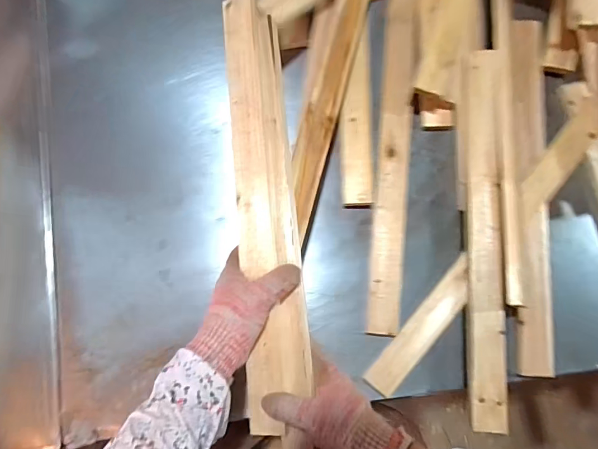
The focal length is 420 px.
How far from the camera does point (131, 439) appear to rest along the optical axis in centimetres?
34.6

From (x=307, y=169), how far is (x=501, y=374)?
34.3cm

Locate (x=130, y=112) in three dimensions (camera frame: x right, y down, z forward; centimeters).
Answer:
(-24.8, -16.4, 60.6)

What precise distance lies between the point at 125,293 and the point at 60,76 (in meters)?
0.33

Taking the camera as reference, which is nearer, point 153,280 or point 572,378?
point 153,280

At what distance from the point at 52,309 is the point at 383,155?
19.89 inches

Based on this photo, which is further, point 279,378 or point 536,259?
point 536,259

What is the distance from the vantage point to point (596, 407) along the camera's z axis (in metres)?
1.22

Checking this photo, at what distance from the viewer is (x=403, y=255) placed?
1.894 feet

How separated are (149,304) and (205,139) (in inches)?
9.82

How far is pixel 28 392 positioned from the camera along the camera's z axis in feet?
1.76

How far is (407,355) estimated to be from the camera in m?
0.54

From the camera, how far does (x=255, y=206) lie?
1.508 ft

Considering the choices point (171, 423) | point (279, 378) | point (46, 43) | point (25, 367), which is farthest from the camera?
point (46, 43)

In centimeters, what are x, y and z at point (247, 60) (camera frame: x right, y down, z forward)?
(-6.0, -18.7, 48.5)

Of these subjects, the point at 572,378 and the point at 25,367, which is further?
the point at 572,378

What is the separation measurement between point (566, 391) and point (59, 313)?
4.391ft

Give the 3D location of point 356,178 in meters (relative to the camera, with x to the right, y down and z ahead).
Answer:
(0.078, -0.063, 0.585)

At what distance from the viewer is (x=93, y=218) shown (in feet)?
1.87

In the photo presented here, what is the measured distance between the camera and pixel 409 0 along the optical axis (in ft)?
2.07

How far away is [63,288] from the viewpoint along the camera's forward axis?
21.65 inches

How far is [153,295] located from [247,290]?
7.89 inches

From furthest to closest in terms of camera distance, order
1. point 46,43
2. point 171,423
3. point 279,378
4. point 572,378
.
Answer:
point 572,378 → point 46,43 → point 279,378 → point 171,423
